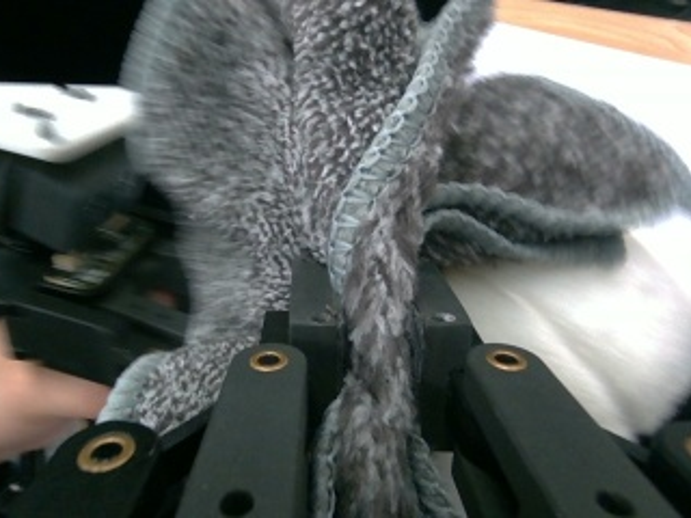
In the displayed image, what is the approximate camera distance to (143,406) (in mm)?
93

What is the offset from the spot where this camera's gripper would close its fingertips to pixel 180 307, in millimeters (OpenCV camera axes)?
(-61, 11, 50)

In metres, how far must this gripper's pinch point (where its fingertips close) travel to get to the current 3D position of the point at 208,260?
0.04

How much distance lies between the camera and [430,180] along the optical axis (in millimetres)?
88

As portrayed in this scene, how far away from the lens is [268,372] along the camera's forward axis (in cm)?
6.9

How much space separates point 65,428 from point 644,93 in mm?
406

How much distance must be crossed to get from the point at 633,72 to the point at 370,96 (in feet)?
1.16

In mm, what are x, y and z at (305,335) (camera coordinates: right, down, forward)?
(-7, 13, 77)

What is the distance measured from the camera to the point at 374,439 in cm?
7.2

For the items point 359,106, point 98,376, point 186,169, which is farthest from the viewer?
point 98,376

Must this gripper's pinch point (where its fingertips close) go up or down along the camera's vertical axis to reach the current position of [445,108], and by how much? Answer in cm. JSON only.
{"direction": "up", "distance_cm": 3.5}

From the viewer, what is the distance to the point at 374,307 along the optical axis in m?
0.08

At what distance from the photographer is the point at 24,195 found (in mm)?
135

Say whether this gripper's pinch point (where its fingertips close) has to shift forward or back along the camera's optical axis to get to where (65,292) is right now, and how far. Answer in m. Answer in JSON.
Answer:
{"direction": "forward", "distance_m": 0.034}

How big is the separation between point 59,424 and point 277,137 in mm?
152

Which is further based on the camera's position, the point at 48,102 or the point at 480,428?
the point at 48,102

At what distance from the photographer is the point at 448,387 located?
0.262 ft

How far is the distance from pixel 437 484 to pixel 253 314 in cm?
5.8

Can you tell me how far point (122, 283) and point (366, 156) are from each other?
11.1 centimetres

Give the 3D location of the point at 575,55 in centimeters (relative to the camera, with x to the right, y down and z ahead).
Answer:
(18.8, -16.8, 39.3)

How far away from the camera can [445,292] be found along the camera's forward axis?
88 mm

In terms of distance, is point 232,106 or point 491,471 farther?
point 232,106

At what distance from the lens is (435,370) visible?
0.263 ft

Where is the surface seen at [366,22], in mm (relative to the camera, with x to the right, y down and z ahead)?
(4, -47, 92)

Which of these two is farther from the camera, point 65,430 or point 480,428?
point 65,430

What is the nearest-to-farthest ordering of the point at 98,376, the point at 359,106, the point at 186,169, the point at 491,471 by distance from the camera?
the point at 491,471
the point at 359,106
the point at 186,169
the point at 98,376
